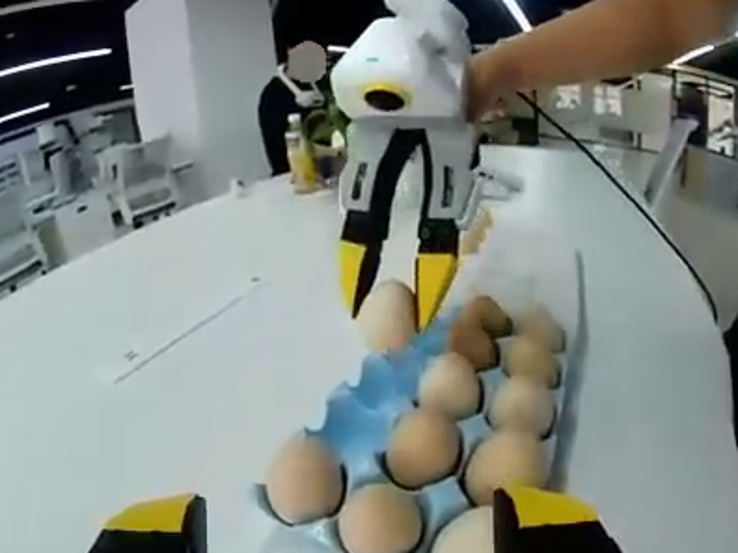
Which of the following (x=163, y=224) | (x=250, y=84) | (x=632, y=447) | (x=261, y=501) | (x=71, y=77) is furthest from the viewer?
(x=71, y=77)

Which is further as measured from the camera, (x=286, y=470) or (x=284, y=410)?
(x=284, y=410)

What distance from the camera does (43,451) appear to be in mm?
229

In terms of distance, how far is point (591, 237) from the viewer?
0.578m

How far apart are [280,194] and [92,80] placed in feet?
15.974

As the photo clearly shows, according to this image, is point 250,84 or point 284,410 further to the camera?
point 250,84

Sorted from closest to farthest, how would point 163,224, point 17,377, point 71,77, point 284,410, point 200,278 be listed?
1. point 284,410
2. point 17,377
3. point 200,278
4. point 163,224
5. point 71,77

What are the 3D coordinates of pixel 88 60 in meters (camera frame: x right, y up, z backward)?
(-3.322, 2.764, -3.374)

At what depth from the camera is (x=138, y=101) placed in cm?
287.3

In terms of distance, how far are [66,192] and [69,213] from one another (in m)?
0.709

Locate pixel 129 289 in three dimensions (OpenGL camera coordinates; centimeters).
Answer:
(-36.9, -1.4, -53.1)

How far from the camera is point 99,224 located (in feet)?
6.742

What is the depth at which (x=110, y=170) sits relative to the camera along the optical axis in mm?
2216

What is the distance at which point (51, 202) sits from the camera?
211.1 centimetres

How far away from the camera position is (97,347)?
38.4 centimetres

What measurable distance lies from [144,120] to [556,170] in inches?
130.33

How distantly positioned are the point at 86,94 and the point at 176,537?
5.733 metres

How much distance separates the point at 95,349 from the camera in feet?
1.242

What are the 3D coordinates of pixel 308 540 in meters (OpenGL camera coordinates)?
(-0.032, -0.145, -0.180)

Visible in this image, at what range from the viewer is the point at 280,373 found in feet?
1.066

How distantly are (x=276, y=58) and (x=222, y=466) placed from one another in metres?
3.731

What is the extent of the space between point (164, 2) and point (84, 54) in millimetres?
1951

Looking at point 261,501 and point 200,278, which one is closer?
point 261,501
